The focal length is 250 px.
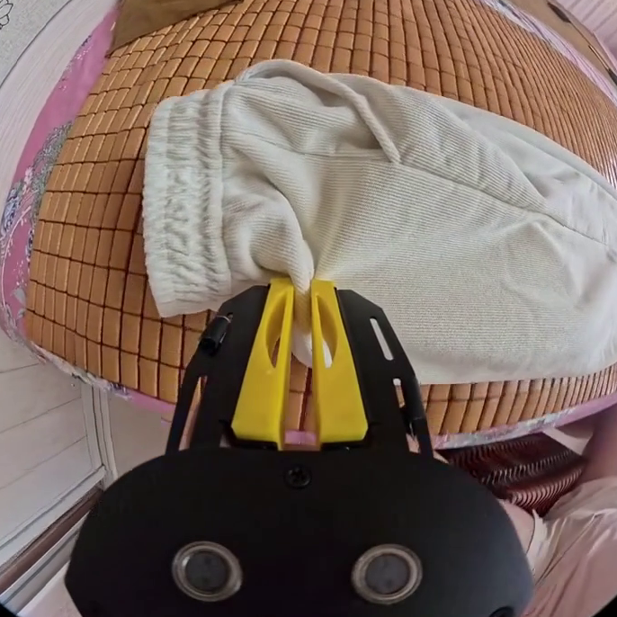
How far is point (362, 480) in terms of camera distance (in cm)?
5.0

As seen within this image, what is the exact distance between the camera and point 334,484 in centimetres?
4.9

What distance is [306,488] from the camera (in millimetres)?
48

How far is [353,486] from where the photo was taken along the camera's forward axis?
4.9 cm
